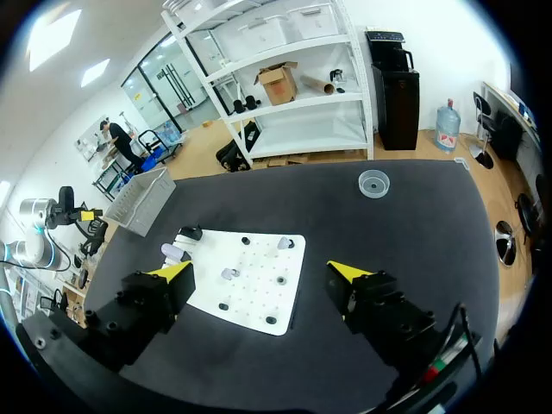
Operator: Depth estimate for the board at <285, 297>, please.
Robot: around 23.2 centimetres
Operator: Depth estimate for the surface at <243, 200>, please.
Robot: around 40.4 centimetres
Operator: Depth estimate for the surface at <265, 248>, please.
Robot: around 29.7 centimetres
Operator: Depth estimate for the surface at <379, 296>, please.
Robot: around 6.0 centimetres
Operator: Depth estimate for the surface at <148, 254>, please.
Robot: around 40.6 centimetres
